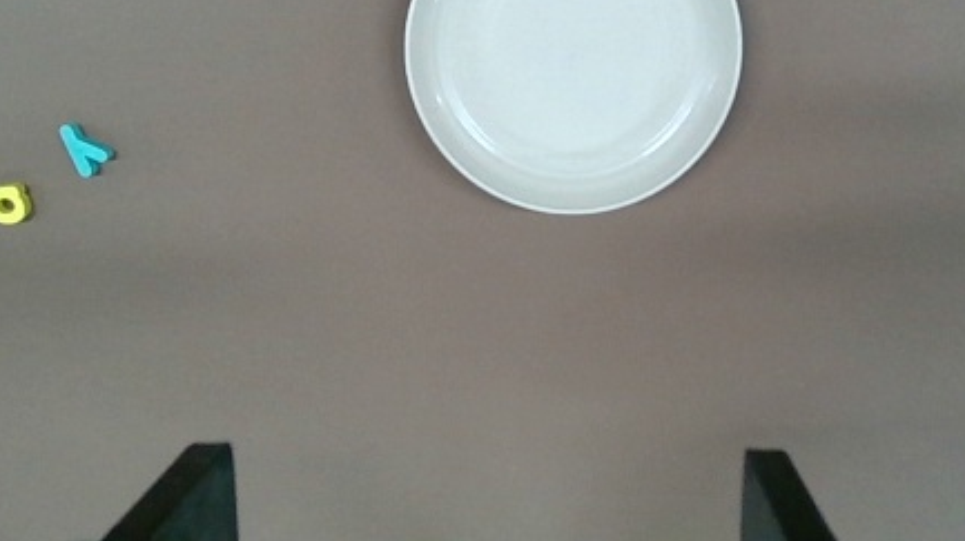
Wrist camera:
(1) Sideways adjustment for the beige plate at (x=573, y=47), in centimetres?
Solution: Right: 2.7 cm
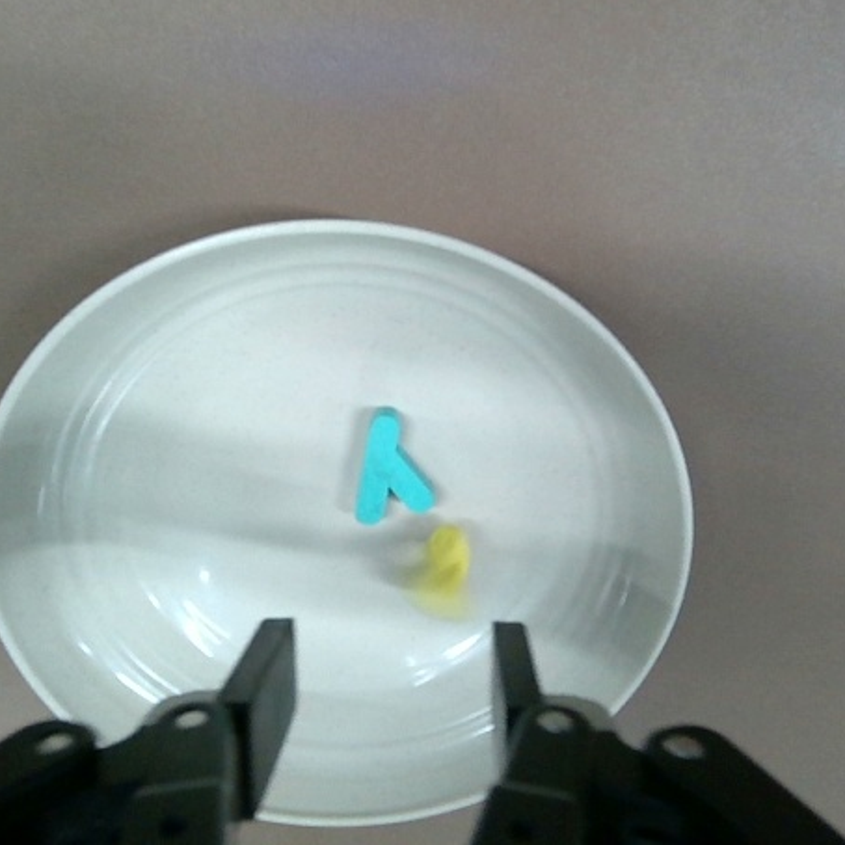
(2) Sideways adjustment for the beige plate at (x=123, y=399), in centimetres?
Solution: Left: 7.6 cm
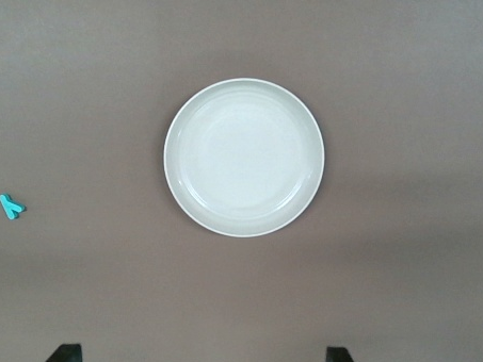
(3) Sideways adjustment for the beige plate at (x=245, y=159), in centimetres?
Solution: Right: 2.8 cm
